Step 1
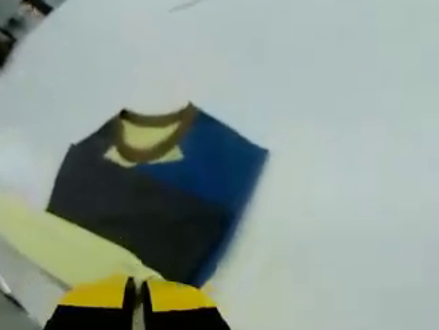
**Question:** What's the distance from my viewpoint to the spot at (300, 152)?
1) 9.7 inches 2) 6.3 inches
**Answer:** 1)

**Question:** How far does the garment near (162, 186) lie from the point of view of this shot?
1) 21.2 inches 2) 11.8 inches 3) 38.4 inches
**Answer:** 2)

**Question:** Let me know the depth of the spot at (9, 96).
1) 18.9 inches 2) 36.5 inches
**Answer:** 2)

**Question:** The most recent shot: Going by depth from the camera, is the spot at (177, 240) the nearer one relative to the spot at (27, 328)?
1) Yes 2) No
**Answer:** 1)

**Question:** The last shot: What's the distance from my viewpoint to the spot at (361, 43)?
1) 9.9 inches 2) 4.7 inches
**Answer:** 1)

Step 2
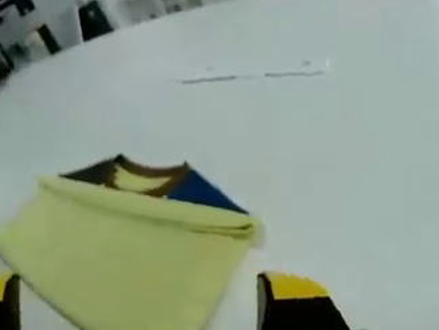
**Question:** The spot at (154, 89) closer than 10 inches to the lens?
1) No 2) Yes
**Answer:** 1)

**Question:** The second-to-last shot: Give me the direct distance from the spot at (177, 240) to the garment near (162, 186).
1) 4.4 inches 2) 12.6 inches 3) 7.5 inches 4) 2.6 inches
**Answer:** 4)

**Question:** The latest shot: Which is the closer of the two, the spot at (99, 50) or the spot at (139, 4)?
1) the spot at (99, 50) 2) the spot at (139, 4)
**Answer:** 1)

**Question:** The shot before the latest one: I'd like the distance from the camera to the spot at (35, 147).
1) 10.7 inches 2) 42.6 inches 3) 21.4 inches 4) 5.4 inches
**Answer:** 3)

